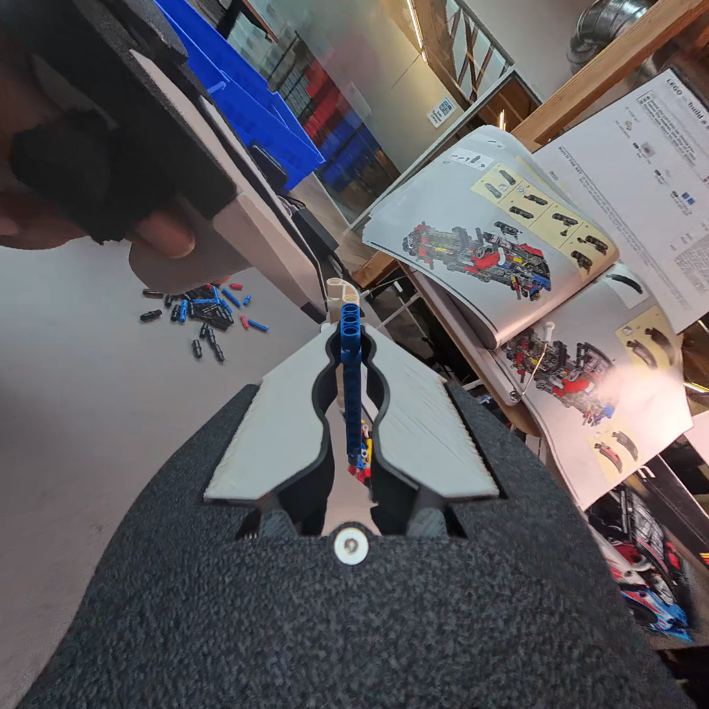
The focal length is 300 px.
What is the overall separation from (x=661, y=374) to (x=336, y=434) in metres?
0.39

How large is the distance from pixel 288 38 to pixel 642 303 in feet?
20.16

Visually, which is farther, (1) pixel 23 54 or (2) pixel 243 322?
(2) pixel 243 322

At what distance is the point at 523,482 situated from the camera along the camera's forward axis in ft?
0.22

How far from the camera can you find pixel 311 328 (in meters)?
0.41

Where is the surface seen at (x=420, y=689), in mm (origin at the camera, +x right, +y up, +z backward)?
(8, -43, -38)

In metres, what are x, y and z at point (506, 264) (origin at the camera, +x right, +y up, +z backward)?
(0.167, 0.098, -0.327)

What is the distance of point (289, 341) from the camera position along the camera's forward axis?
359 millimetres

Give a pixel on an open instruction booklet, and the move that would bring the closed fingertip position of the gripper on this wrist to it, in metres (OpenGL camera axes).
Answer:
(499, 237), offset (0.164, 0.118, -0.186)

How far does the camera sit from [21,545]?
0.13 metres

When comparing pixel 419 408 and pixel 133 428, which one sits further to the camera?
pixel 133 428

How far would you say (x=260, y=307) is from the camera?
13.94 inches

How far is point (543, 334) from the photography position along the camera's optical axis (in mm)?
347

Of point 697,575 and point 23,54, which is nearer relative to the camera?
point 23,54

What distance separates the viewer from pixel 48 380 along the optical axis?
0.17m

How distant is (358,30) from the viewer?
387.0 cm

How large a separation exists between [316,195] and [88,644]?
422.4cm
